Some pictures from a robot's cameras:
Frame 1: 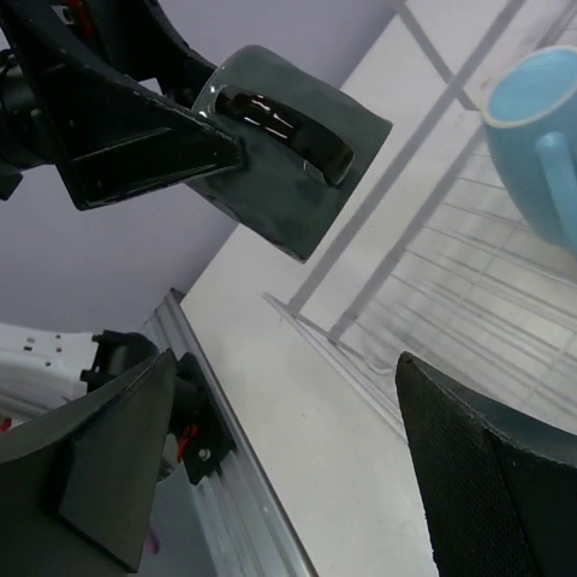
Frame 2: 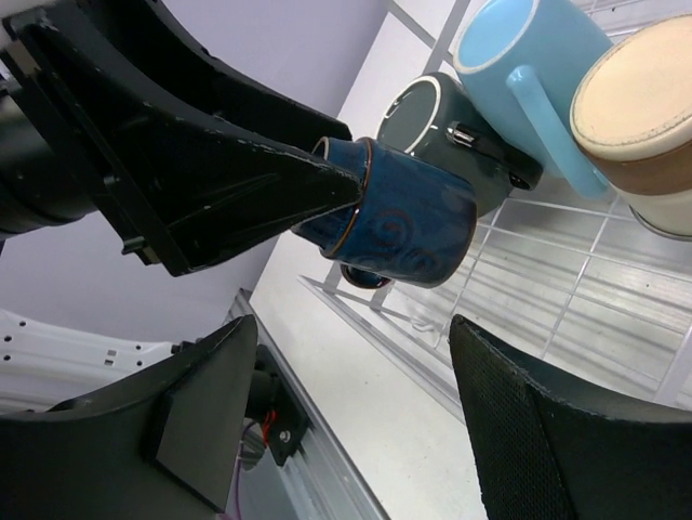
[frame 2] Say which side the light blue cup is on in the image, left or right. Right.
